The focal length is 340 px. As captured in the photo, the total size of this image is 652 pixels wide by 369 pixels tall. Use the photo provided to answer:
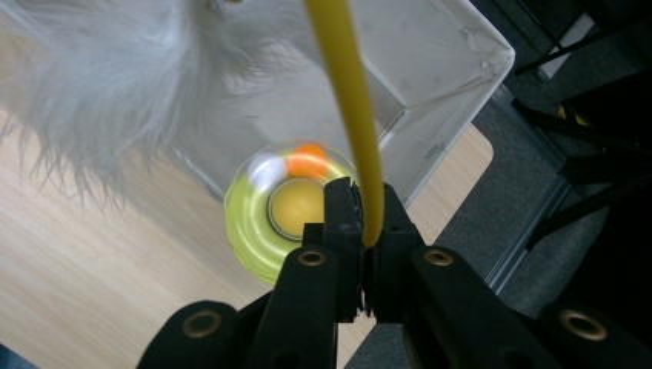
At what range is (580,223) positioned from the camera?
52.36 inches

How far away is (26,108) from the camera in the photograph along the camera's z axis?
0.383 meters

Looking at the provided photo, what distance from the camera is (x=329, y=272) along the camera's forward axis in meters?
0.070

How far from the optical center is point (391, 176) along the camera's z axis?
1.143ft

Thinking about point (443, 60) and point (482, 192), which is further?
point (482, 192)

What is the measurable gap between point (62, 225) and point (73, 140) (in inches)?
3.92

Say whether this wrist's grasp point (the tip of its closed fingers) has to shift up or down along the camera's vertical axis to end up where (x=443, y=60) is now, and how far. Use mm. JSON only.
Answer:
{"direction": "up", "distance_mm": 146}

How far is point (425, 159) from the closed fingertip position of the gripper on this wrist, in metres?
0.212

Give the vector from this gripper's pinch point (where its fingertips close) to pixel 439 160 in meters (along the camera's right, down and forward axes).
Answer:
(0.087, -0.026, 0.171)

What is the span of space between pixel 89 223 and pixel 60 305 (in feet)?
0.315

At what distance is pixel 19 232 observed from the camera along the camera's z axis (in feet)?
1.226

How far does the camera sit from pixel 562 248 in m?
1.306

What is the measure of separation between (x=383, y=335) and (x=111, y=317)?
988 millimetres

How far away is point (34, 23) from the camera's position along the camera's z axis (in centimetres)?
37.5

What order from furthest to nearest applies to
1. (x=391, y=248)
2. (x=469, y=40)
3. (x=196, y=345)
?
(x=469, y=40), (x=391, y=248), (x=196, y=345)

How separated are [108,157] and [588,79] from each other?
1.742 meters

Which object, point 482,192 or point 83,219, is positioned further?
point 482,192

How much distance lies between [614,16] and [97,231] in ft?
4.749

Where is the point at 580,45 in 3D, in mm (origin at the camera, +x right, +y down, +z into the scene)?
(807, -440, 1050)

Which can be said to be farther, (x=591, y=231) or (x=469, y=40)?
(x=591, y=231)

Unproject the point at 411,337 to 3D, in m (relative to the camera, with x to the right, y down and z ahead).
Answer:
(0.019, 0.034, 0.074)

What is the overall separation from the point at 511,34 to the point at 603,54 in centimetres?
47.5

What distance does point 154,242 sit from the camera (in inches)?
16.01

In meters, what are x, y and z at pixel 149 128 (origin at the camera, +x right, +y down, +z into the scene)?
(-0.216, -0.069, 0.410)

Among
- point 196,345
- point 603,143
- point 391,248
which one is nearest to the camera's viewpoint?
point 196,345

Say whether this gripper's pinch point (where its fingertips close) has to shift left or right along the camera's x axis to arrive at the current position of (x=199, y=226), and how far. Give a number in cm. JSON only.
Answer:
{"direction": "left", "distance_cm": 16.8}

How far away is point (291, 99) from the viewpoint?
453 millimetres
